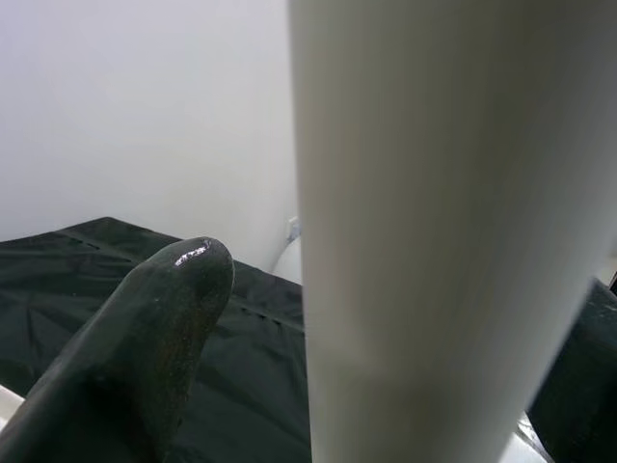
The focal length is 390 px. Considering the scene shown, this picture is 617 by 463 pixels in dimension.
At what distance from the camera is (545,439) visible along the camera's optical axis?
6.5 centimetres

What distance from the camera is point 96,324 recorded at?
61 millimetres

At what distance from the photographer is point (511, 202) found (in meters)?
0.066

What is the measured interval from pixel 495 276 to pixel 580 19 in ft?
0.230

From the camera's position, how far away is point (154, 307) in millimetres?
65

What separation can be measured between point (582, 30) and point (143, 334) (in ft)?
0.377

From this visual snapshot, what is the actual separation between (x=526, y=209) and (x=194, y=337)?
0.063 meters

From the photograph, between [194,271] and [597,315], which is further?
[194,271]

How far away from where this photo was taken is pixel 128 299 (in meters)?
0.065

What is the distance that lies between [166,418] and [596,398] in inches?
2.80

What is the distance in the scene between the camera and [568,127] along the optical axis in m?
0.068

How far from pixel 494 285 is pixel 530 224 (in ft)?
0.039

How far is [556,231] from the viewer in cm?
6.6

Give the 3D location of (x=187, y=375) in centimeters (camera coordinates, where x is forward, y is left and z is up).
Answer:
(7.0, 2.3, -2.7)

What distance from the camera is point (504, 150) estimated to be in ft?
0.224

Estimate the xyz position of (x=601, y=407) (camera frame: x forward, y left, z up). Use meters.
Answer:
(0.064, -0.048, -0.030)

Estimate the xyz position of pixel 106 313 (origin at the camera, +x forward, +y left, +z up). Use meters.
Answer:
(0.062, 0.033, -0.014)

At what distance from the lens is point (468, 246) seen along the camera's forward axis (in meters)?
0.068
